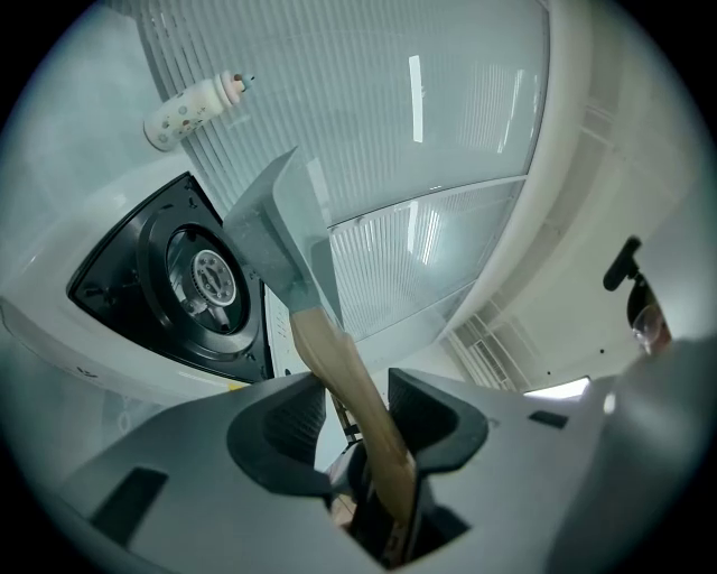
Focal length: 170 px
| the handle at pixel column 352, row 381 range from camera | 0.084 m. |
